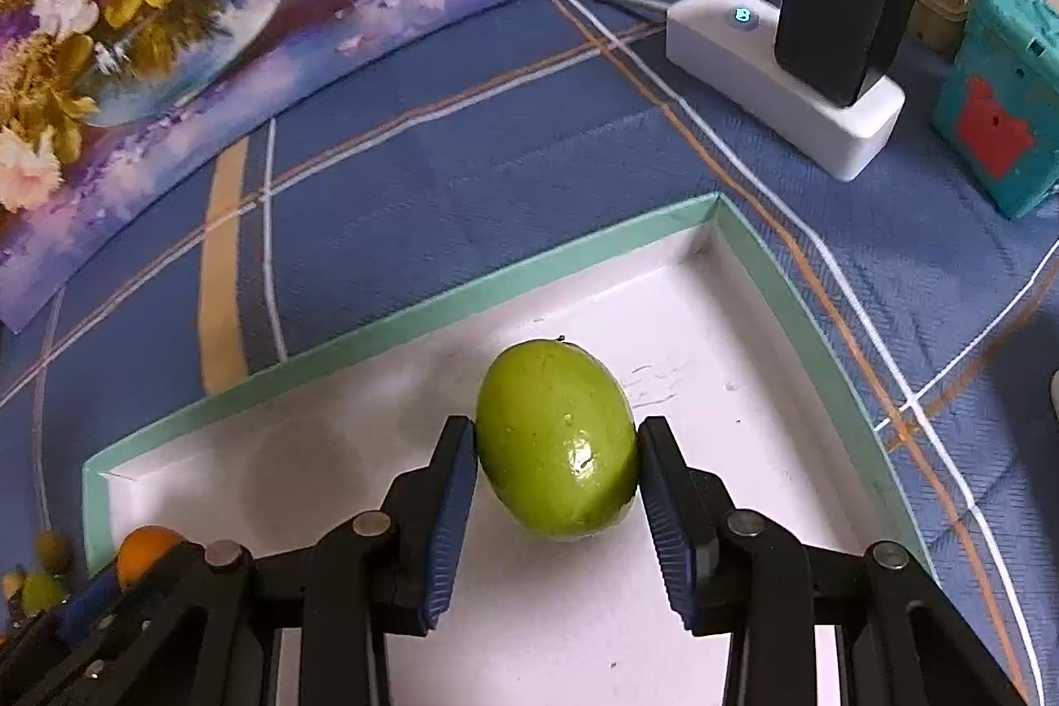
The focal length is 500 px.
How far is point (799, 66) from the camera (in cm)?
16.6
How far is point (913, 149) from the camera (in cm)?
17.9
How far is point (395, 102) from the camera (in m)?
0.242
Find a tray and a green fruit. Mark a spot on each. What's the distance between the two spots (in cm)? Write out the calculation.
Tray: pixel (560, 681), depth ≈ 11.7 cm
Green fruit: pixel (556, 431), depth ≈ 10.6 cm
Gap in the image plane ≈ 8.5 cm
Depth gap = 11.7 - 10.6 = 1.1 cm
Straight-line distance = √(gap in the image plane² + depth gap²) = √(8.5² + 1.1²) = 8.6 cm
